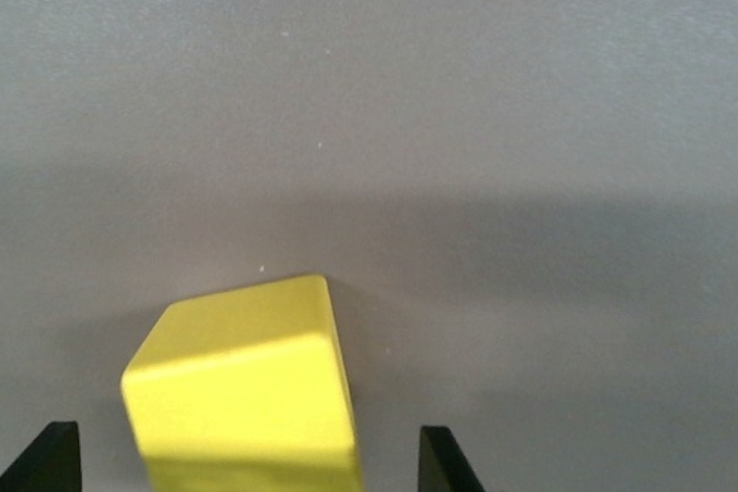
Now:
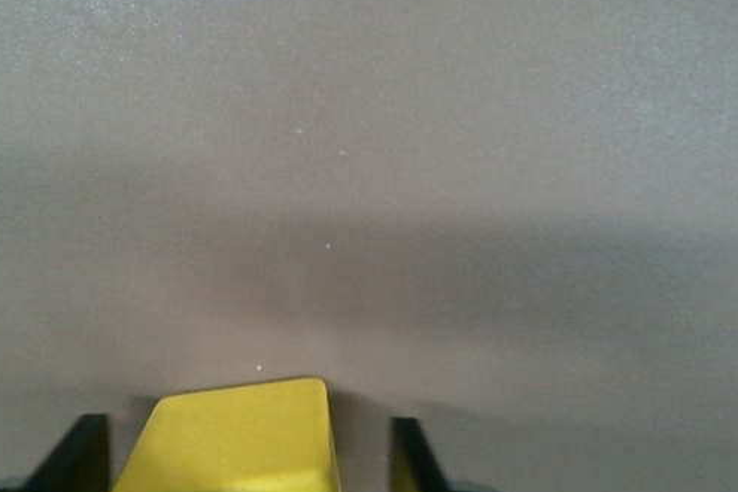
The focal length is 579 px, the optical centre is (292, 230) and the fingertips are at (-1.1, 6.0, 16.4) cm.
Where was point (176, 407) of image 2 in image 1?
[184, 310]
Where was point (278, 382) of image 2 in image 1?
[280, 281]
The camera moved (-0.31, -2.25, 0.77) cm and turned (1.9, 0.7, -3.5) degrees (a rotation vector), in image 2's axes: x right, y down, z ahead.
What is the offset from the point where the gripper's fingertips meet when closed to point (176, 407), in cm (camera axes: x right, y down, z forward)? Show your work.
Same point in image 1: (184, 310)
Lens distortion: small
Without the rotation = (184, 310) rotated by (-1.9, -0.7, 3.5) degrees = (171, 323)
Shift in y = 323 − 407 = -84 px
Pixels from centre = 323 − 230 = 93 px
Depth = (focal length × move down − pixels from centre × move ahead) / shift = (579 × (-2.25) − 93 × 0.77) / (-84) = (-1302.75 − 71.61) / (-84) = -1374.36 / (-84) = 16.4 cm
Right of the camera = (x − centre x) × depth / focal length = (176 − 292) × 16.4 / 579 = -3.3 cm
Down from the camera = (y − centre y) × depth / focal length = (407 − 230) × 16.4 / 579 = 5.0 cm
From the fingertips = (right, down, depth) − fingertips = (-3.3, 5.0, 16.4) − (-1.1, 6.0, 16.4) = (-2.2, -1.0, 0.0) cm
If I closed now, would that point be between the fingertips? maybe
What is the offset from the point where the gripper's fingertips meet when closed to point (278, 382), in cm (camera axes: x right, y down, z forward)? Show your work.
Same point in image 1: (280, 281)
Lens distortion: small
Without the rotation = (280, 281) rotated by (-1.9, -0.7, 3.5) degrees = (269, 299)
Shift in y = 299 − 382 = -83 px
Pixels from centre = 299 − 230 = 69 px
Depth = (focal length × move down − pixels from centre × move ahead) / shift = (579 × (-2.25) − 69 × 0.77) / (-83) = (-1302.75 − 53.13) / (-83) = -1355.88 / (-83) = 16.3 cm
Right of the camera = (x − centre x) × depth / focal length = (278 − 292) × 16.3 / 579 = -0.4 cm
Down from the camera = (y − centre y) × depth / focal length = (382 − 230) × 16.3 / 579 = 4.3 cm
From the fingertips = (right, down, depth) − fingertips = (-0.4, 4.3, 16.3) − (-1.1, 6.0, 16.4) = (0.7, -1.7, -0.1) cm
If I closed now, would that point be between the fingertips? maybe
